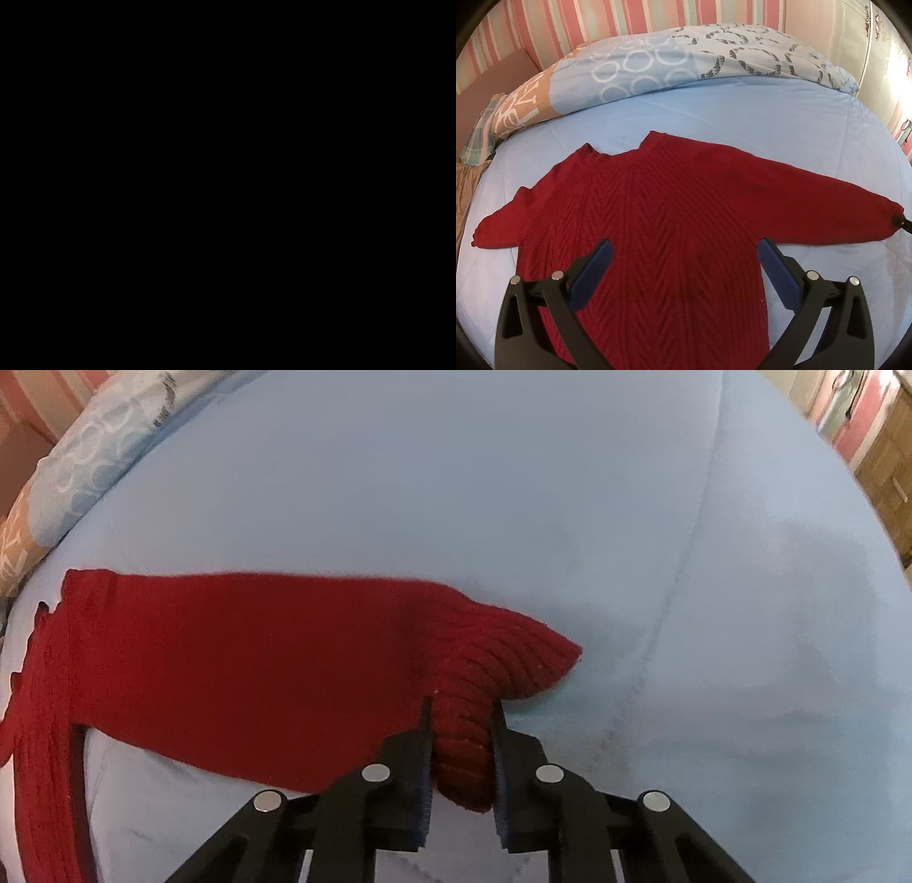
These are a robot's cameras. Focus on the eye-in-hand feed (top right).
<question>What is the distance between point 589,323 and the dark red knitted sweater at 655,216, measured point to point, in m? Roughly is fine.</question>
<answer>0.18 m</answer>
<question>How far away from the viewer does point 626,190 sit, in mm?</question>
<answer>260 mm</answer>
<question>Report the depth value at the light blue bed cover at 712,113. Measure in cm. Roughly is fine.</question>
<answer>36 cm</answer>
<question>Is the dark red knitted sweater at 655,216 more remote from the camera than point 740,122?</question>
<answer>no</answer>
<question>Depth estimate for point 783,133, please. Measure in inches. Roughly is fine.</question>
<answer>12 in</answer>
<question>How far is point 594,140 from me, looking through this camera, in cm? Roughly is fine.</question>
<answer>36 cm</answer>
